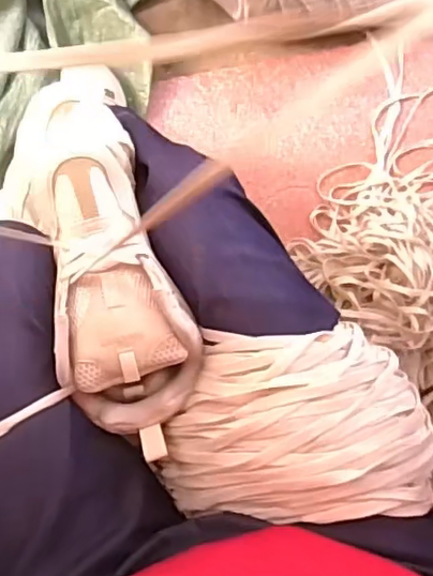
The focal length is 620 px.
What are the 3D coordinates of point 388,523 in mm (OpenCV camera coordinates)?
(109, 149, 430)

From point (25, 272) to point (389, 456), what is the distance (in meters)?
0.28

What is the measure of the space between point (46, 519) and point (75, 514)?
0.02 metres

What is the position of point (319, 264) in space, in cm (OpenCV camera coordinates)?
(14.1, -3.3, 86.7)

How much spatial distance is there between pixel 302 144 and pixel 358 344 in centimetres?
52.7

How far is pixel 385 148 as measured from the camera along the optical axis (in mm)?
922

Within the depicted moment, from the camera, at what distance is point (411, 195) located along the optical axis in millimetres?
902

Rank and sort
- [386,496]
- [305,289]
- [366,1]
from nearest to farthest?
[386,496]
[305,289]
[366,1]

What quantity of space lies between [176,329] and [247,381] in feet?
0.19

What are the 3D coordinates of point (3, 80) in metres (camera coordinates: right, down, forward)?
(-0.315, -0.306, 0.864)

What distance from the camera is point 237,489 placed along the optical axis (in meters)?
0.43

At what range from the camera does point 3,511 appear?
406 millimetres

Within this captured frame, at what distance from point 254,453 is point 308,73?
675mm

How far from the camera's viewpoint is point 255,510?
1.437 ft

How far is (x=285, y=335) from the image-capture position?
0.44m

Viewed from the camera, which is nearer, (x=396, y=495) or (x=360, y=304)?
(x=396, y=495)

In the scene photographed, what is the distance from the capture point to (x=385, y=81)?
3.043ft

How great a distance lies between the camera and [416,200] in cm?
89.7

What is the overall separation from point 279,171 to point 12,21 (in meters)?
0.46

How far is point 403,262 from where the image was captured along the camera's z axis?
0.83 meters

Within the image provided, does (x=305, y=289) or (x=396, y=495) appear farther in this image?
(x=305, y=289)

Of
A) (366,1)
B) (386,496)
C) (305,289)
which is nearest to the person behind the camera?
(386,496)
